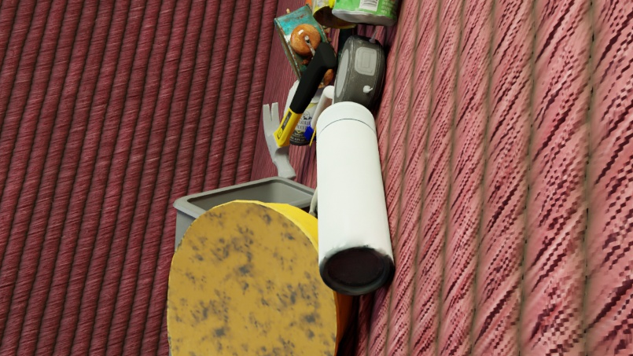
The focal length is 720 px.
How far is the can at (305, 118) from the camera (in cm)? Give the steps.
Edges: (319, 85), (304, 145)
Actual size across the view ≈ 10.5 cm
Size in the image = √((319 − 304)² + (145 − 85)²) = 62 px
Depth = focal length × actual size / size in the image = 720 × 10.5 / 62 = 121.9 cm
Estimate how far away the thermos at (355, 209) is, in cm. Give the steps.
Edges: (335, 103), (361, 295)
Actual size across the view ≈ 19.0 cm
Size in the image = √((361 − 335)² + (295 − 103)²) = 194 px
Depth = focal length × actual size / size in the image = 720 × 19.0 / 194 = 70.5 cm
